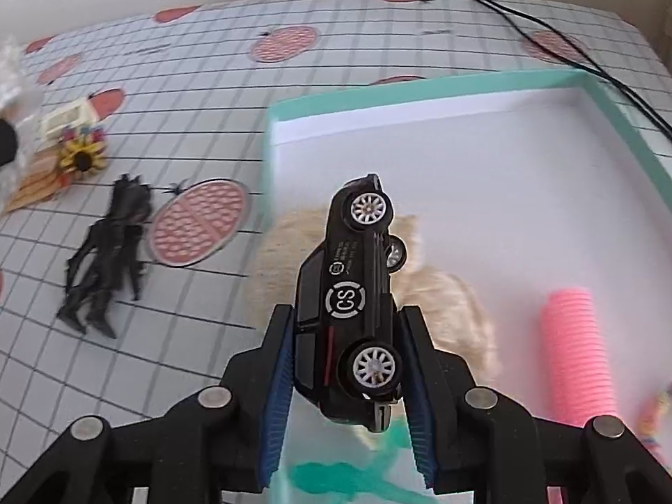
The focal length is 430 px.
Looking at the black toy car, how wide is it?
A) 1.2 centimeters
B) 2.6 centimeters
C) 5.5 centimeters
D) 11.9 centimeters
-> B) 2.6 centimeters
